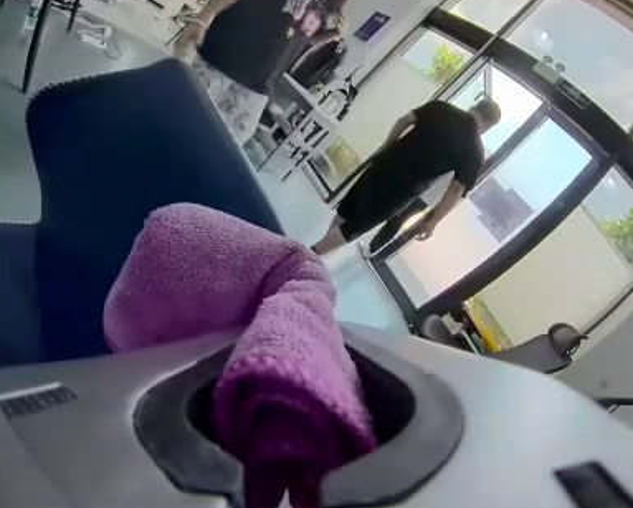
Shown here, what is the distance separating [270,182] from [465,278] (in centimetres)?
198.8

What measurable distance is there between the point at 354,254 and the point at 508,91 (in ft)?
7.932

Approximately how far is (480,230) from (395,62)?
7.440 ft

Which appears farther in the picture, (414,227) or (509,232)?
(414,227)

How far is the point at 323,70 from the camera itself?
2341 mm

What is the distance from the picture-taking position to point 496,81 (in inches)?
76.43

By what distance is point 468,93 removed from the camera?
2203 mm

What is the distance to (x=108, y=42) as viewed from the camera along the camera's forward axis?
129.7cm

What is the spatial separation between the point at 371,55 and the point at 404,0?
0.894 m

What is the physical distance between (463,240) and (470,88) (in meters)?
1.736

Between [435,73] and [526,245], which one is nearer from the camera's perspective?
[526,245]

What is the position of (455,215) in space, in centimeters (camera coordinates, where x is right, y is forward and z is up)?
(133.3, 221.0, 31.9)

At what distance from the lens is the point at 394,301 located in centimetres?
253.9

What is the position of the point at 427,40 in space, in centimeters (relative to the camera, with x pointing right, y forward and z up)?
(143.9, 222.1, 254.8)

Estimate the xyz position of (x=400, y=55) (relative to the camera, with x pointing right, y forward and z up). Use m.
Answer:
(1.114, 2.412, 2.429)

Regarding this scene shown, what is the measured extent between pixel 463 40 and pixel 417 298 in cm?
289.1

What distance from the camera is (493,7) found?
1682 millimetres

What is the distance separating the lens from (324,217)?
261.2cm

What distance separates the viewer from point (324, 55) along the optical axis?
7.603ft

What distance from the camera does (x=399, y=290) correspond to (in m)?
2.506
